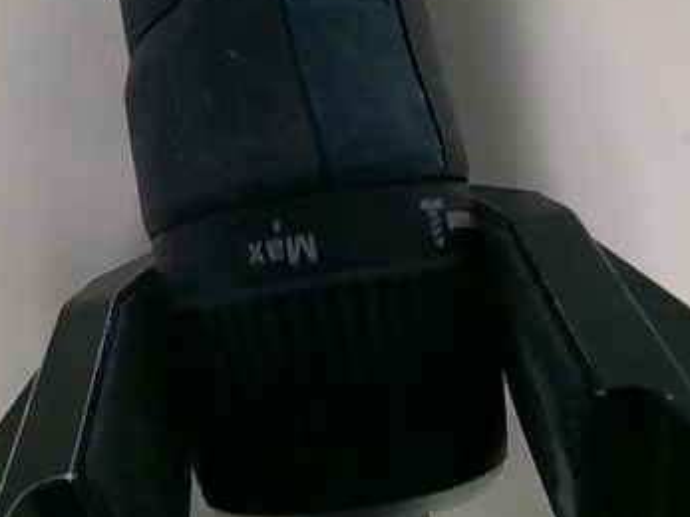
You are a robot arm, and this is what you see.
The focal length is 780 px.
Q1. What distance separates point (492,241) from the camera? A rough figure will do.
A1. Point (492,241) sits about 8cm away.

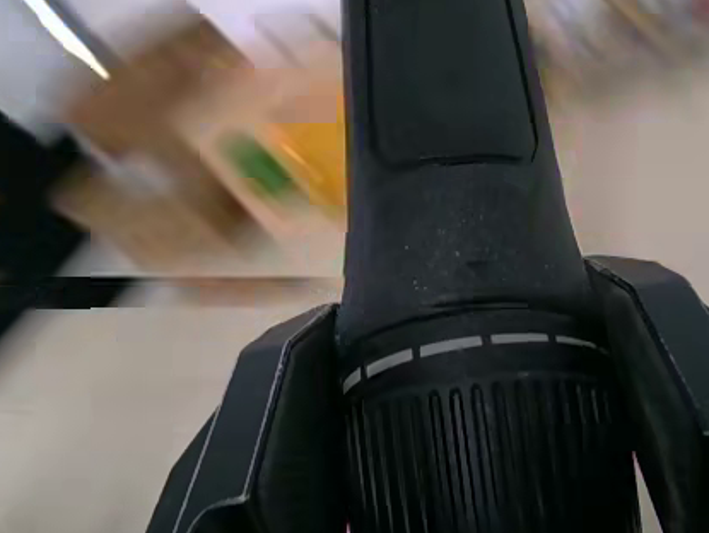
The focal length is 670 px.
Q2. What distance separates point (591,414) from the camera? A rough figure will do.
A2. Point (591,414) sits about 7cm away.

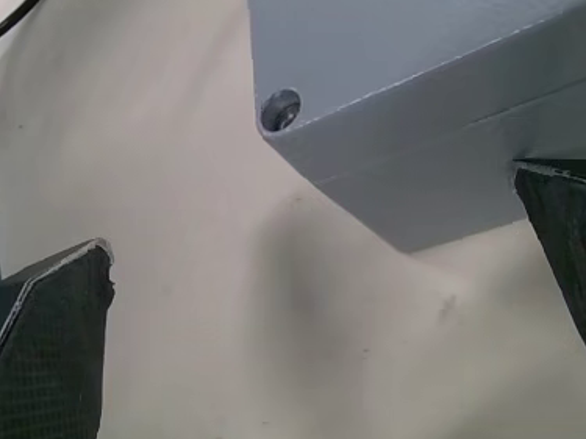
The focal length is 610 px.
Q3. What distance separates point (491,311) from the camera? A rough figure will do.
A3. Point (491,311) sits about 12cm away.

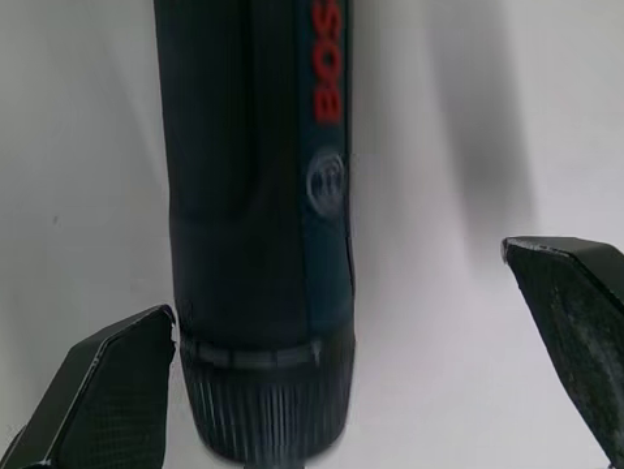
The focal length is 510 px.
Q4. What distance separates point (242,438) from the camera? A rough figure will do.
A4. Point (242,438) sits about 10cm away.

